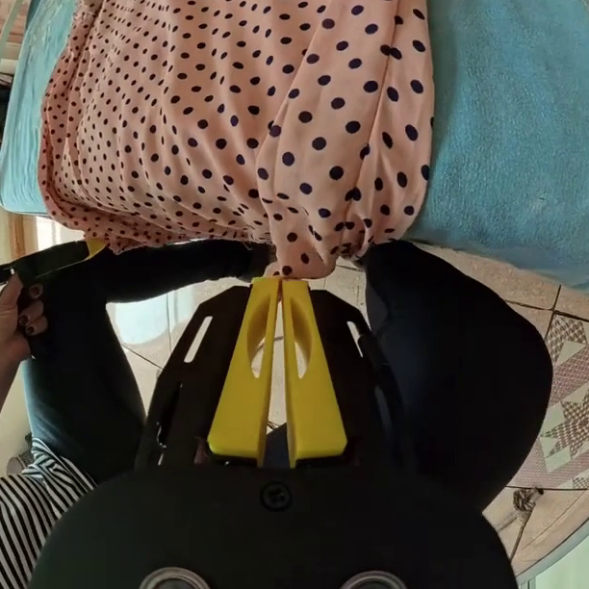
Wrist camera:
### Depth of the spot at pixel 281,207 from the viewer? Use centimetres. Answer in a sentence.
In camera coordinates, the spot at pixel 281,207 has a depth of 12.3 cm.

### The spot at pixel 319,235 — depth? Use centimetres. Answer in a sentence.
The z-distance from the camera to the spot at pixel 319,235 is 12.1 cm.

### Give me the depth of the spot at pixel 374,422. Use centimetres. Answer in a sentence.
From where the picture was taken, the spot at pixel 374,422 is about 6.6 cm away.

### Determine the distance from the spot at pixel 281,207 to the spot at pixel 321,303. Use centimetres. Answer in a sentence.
The Euclidean distance from the spot at pixel 281,207 to the spot at pixel 321,303 measures 5.2 cm.

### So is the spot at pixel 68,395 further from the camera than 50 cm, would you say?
Nope

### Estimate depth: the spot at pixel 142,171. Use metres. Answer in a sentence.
The depth of the spot at pixel 142,171 is 0.157 m.

